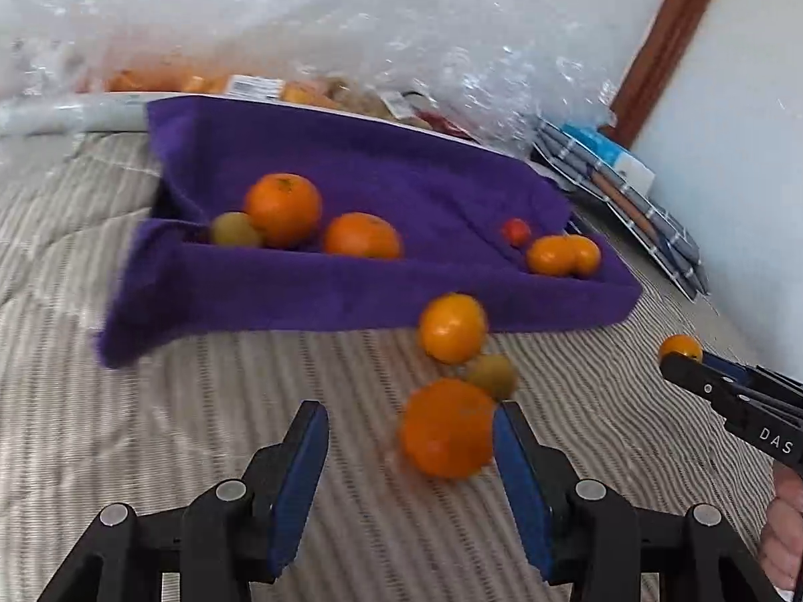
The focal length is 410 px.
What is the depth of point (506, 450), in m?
0.097
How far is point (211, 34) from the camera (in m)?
0.330
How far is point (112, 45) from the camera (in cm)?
28.2
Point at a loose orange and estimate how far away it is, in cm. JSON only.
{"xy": [449, 428], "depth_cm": 14.5}
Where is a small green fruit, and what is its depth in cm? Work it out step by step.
Position in the image: (492, 374)
Opposite edges: (471, 360), (516, 389)
Size in pixels = √((516 − 471)² + (389 − 360)²) = 54 px
True size ≈ 2.6 cm
Distance = focal length × true size ÷ size in pixels = 410 × 2.6 ÷ 54 = 19.7 cm
